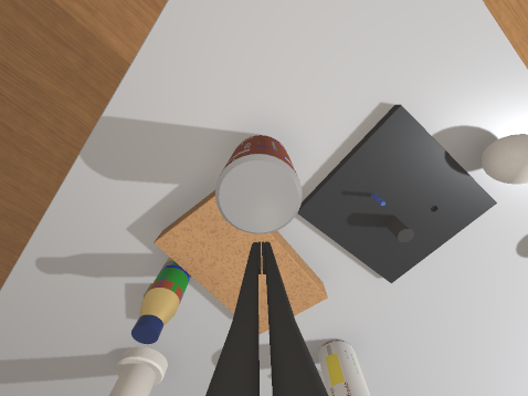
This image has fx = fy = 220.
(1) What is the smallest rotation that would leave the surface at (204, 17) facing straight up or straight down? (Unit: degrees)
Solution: 0°
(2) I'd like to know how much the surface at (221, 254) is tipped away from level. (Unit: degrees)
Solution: 0°
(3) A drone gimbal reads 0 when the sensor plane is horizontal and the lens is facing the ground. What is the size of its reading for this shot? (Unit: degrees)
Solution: 24°
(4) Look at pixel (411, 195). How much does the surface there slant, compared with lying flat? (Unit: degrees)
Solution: 0°
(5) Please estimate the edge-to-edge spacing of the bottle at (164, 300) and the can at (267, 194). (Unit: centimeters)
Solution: 14.9 cm
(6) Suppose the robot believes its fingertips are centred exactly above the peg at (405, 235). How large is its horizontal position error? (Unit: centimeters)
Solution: 19.0 cm
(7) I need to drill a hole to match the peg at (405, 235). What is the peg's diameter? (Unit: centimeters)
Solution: 2.0 cm
